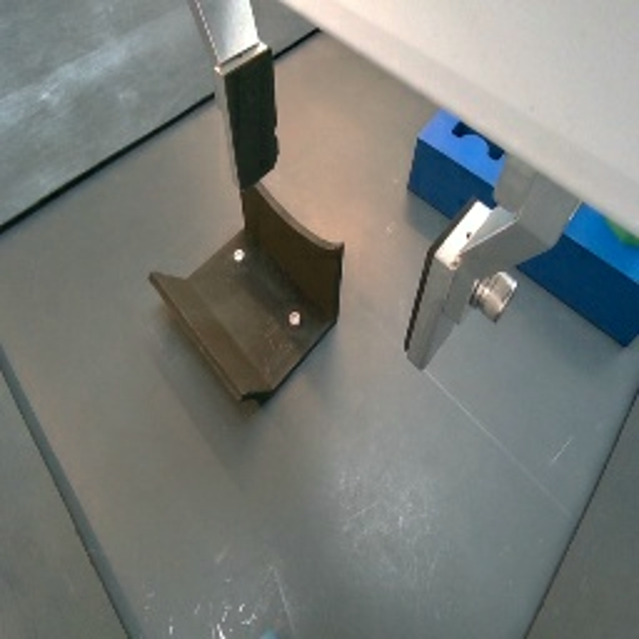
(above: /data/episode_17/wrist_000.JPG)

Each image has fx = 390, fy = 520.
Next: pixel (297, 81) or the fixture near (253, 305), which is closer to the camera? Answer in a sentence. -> Between pixel (297, 81) and the fixture near (253, 305), the one closer to the camera is the fixture near (253, 305).
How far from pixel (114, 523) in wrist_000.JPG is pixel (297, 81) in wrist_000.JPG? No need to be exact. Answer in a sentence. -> Taking depth into account, pixel (297, 81) in wrist_000.JPG and pixel (114, 523) in wrist_000.JPG are 43 cm apart.
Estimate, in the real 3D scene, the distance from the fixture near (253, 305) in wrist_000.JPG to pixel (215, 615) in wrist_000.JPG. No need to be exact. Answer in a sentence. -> Measured point to point, the fixture near (253, 305) in wrist_000.JPG and pixel (215, 615) in wrist_000.JPG are 18 cm apart.
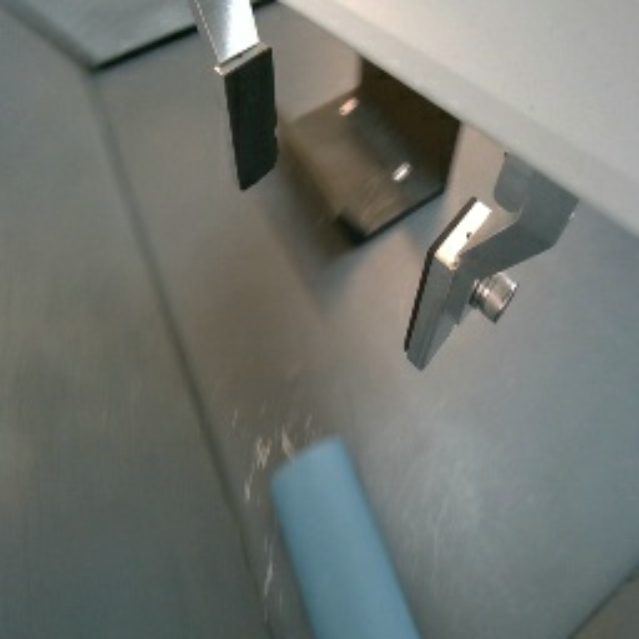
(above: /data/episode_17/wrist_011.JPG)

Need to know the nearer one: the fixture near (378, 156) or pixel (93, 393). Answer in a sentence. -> In this photo, of the fixture near (378, 156) and pixel (93, 393), the one closer to the camera is pixel (93, 393).
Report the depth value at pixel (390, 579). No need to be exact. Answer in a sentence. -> In camera coordinates, pixel (390, 579) has a depth of 18 cm.
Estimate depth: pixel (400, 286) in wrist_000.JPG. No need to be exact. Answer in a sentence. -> The picture puts pixel (400, 286) in wrist_000.JPG at a depth of 36 cm.
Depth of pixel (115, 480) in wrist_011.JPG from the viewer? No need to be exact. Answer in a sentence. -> The distance between the lens and pixel (115, 480) in wrist_011.JPG is 17 cm.
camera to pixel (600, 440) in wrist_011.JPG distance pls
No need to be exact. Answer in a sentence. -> Pixel (600, 440) in wrist_011.JPG lies at roughly 22 cm from the camera.
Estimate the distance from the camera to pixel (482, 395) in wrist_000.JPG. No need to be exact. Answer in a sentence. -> Measured from the camera, pixel (482, 395) in wrist_000.JPG is 32 cm away.
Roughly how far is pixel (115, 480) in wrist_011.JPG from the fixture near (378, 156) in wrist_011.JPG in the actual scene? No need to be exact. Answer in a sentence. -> In the real scene, pixel (115, 480) in wrist_011.JPG and the fixture near (378, 156) in wrist_011.JPG are separated by 26 cm, point to point.
